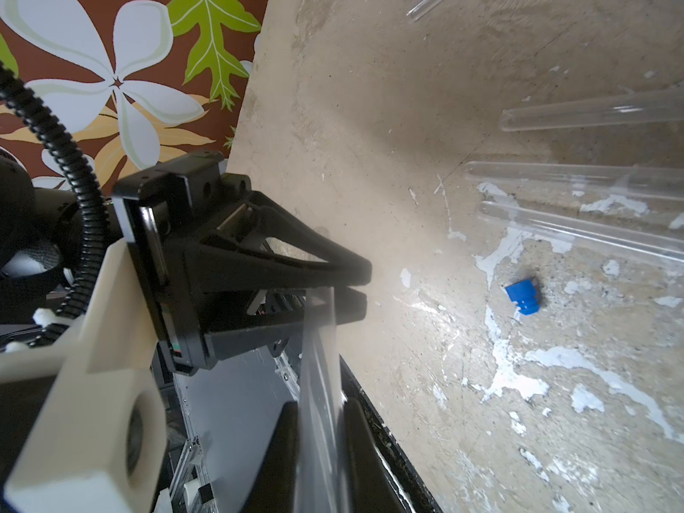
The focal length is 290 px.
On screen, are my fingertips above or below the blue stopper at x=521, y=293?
Below

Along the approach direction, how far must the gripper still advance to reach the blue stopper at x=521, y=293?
10.2 centimetres

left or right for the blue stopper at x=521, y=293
Right

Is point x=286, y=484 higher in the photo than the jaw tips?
No

